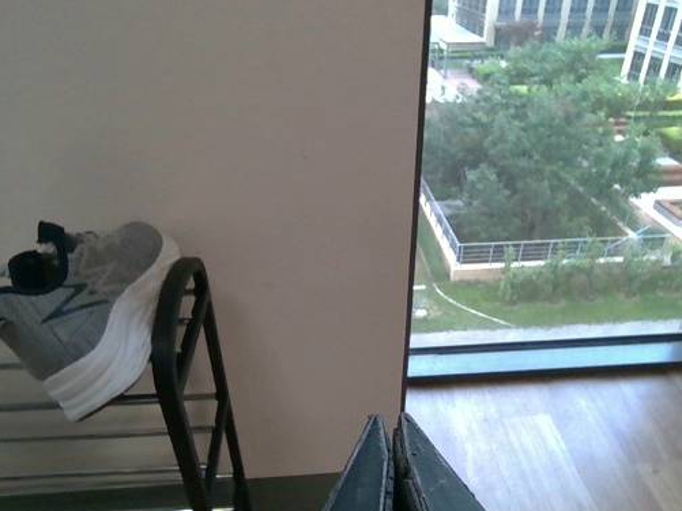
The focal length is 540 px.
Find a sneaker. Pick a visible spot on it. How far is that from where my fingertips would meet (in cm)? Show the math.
Where the fingertips would meet: at (389, 430), depth: about 10.0 cm
Sneaker: at (72, 315), depth: about 39.5 cm
Ahead = object depth - fingertip depth = 39.5 - 10.0 = 29.5 cm
Right of the fingertips: about -20.9 cm
Down from the fingertips: about -1.8 cm
Total distance = sqrt(ahead^2 + right^2 + down^2) = sqrt(29.5^2 + (-20.9)^2 + (-1.8)^2) = 36.2 cm
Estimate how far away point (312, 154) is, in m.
0.552
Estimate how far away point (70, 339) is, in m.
0.387
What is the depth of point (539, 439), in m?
1.054
